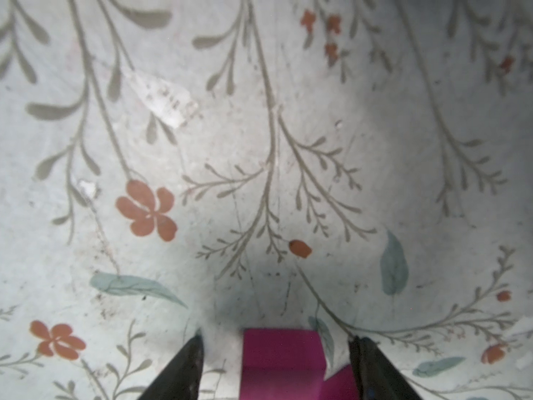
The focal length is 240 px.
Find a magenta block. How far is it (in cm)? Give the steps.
Position in the image: (283, 372)
Edge pixels: (241, 374), (322, 380)
Span in pixels = sqrt((322 - 241)^2 + (380 - 374)^2) = 81 px
Actual span: about 2.9 cm
Distance from the camera = focal length * actual span / span in pixels = 240 * 2.9 / 81 = 8.6 cm
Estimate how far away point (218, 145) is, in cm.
6.7
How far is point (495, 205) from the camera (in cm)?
8.1
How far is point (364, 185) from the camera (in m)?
0.075
